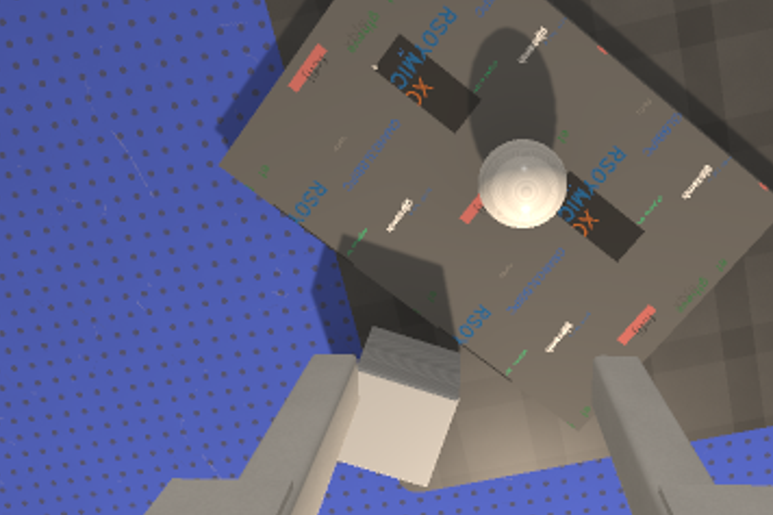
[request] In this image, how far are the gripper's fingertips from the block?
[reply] 4 in.
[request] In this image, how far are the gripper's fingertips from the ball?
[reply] 4 in.
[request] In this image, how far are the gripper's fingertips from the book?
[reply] 6 in.
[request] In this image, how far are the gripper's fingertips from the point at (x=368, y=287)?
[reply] 6 in.
